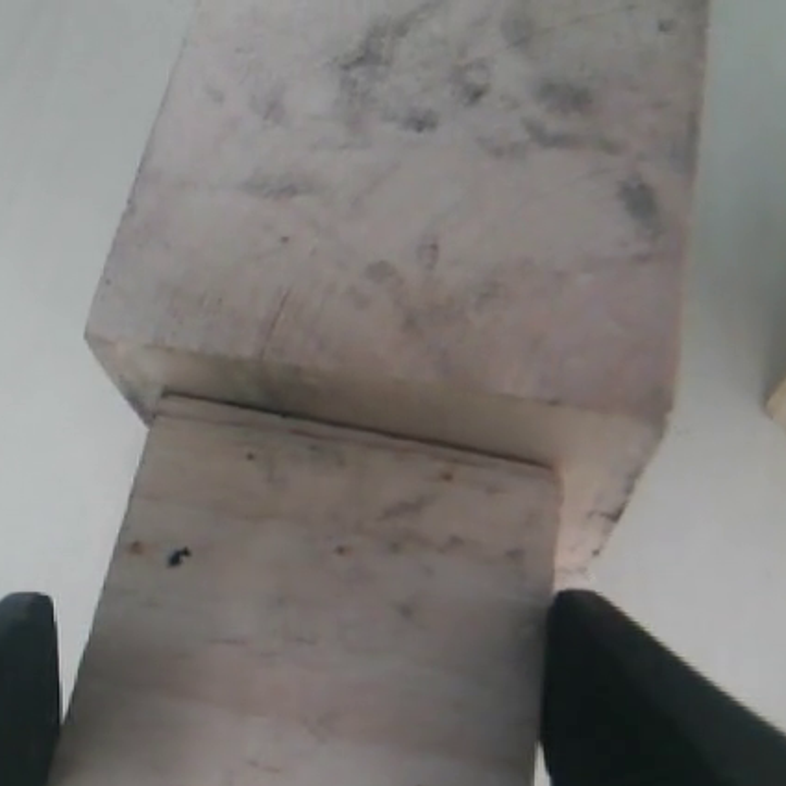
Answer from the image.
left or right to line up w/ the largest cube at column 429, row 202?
right
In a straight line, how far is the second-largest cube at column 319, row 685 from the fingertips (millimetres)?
8 millimeters
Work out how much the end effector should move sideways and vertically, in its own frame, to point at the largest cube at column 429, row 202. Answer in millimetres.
16 millimeters right and 57 millimeters up
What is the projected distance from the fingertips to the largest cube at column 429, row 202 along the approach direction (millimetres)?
19 millimeters
